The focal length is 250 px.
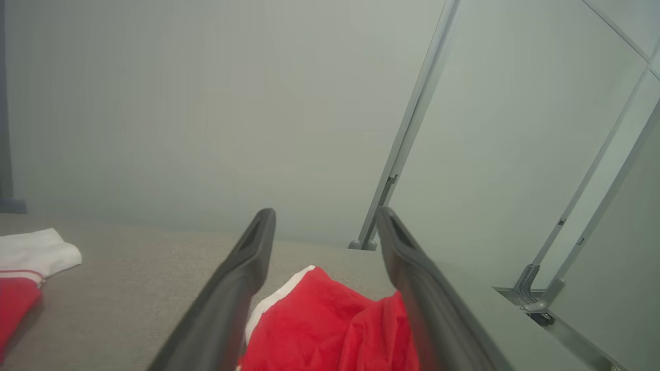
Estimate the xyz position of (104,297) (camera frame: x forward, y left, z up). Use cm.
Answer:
(26.4, 24.6, -10.9)

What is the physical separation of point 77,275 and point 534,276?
1.657m

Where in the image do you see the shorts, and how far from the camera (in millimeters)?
[330, 324], 305 millimeters

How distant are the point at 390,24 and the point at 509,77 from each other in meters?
0.449

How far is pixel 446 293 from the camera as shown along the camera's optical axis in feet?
0.217

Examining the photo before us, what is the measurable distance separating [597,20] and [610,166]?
1.996 ft

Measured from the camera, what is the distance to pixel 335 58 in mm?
653

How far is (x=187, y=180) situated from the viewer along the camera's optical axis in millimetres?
665

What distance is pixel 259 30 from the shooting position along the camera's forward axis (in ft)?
1.902

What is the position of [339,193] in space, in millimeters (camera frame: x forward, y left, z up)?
(813, -26, 12)

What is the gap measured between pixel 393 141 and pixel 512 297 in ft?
3.537

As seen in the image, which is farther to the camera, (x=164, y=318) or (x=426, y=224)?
(x=426, y=224)

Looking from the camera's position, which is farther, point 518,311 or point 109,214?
point 109,214

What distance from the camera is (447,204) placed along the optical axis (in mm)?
965

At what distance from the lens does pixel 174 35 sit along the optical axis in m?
0.536

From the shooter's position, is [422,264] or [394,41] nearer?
[422,264]

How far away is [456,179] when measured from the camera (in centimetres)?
92.5

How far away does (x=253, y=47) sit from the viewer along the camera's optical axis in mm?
590
